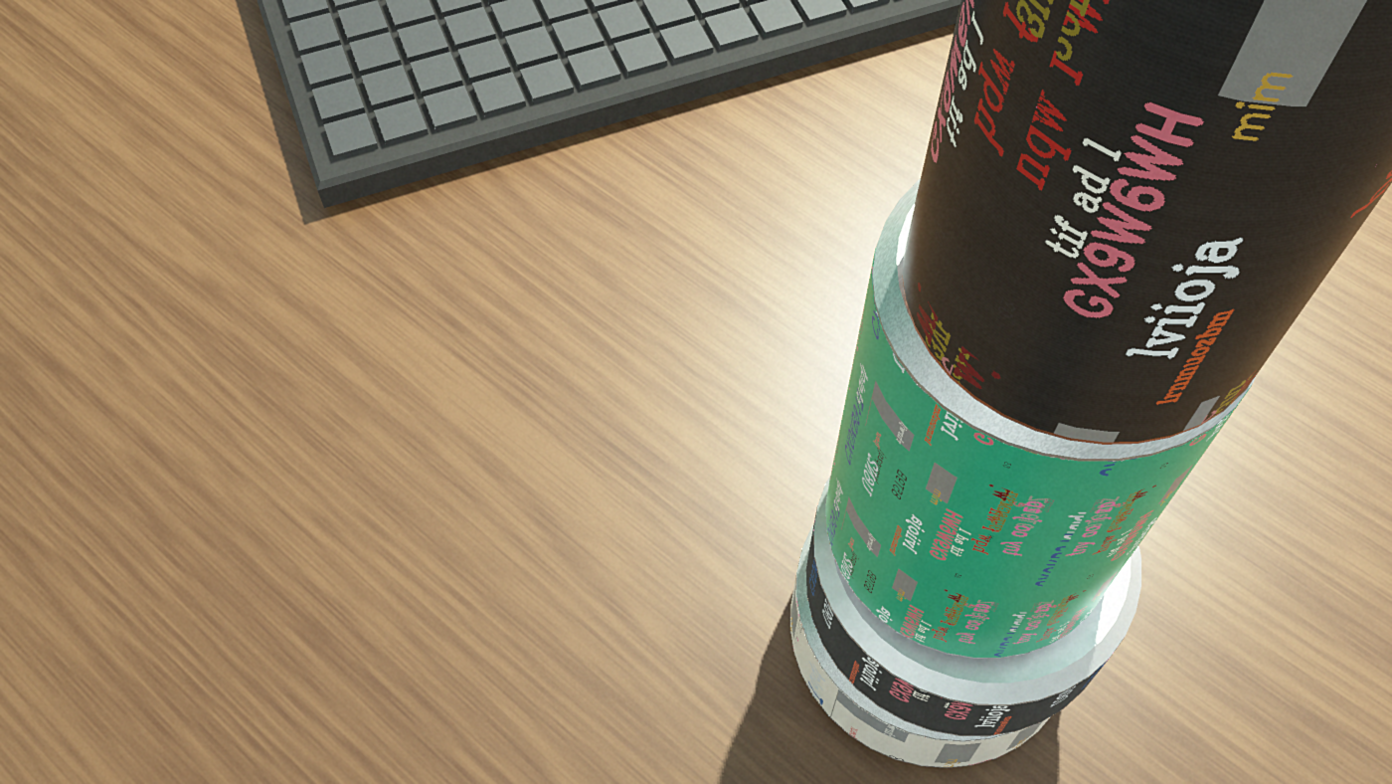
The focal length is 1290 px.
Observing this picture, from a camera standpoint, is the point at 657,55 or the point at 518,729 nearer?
the point at 518,729

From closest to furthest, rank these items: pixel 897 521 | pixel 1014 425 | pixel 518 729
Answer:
pixel 1014 425 → pixel 897 521 → pixel 518 729

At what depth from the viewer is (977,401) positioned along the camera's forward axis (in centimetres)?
22.8

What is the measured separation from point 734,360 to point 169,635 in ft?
0.655

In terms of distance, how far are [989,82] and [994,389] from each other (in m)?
0.059

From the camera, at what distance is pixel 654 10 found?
0.510 metres

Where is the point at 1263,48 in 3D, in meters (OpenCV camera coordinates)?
(0.063, -0.038, 0.143)

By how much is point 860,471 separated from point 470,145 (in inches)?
10.06

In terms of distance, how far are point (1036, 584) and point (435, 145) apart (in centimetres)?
29.5

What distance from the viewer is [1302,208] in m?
0.166

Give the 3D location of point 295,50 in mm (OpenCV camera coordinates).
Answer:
(-155, -133, 502)

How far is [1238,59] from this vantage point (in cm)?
14.5

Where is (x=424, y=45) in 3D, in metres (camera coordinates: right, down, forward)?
(-0.105, -0.134, 0.500)

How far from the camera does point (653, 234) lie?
18.64 inches

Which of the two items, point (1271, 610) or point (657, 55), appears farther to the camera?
point (657, 55)

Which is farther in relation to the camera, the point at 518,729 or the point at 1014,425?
the point at 518,729

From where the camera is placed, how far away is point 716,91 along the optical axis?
1.660 feet

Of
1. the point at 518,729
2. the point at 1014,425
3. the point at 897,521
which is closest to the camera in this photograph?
the point at 1014,425

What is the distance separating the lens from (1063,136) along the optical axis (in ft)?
0.549

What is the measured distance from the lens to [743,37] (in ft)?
1.647

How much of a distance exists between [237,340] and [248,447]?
0.143 feet

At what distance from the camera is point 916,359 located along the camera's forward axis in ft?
0.769

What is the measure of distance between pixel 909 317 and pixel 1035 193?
60mm
